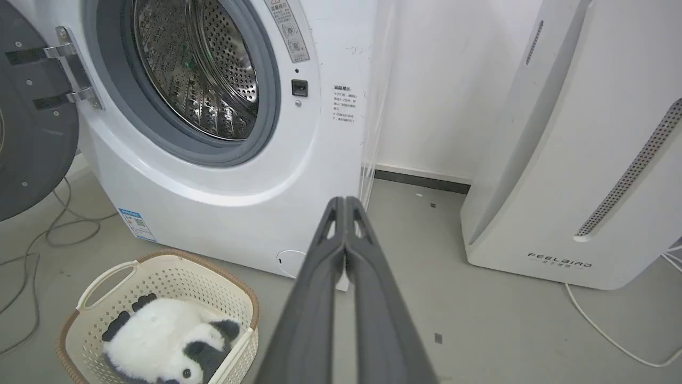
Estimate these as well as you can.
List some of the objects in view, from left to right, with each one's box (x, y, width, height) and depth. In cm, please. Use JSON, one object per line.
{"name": "white washing machine", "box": [0, 0, 396, 277], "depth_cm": 61.3}
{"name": "beige plastic basket", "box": [56, 249, 202, 135], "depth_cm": 56.2}
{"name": "panda plush toy", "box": [102, 294, 138, 90], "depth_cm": 43.5}
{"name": "white air purifier", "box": [461, 0, 221, 290], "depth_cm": 48.0}

